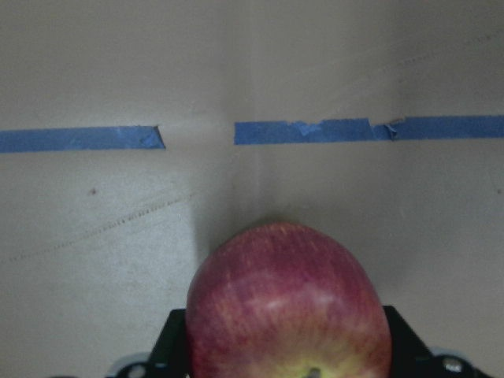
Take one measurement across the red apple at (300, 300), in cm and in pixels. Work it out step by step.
Actual size ≈ 7.1 cm
Edges: (187, 300), (379, 300)
Size in pixels = 379 - 187 = 192 px
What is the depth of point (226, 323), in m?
0.124
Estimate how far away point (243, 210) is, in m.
0.170
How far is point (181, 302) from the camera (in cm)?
17.8
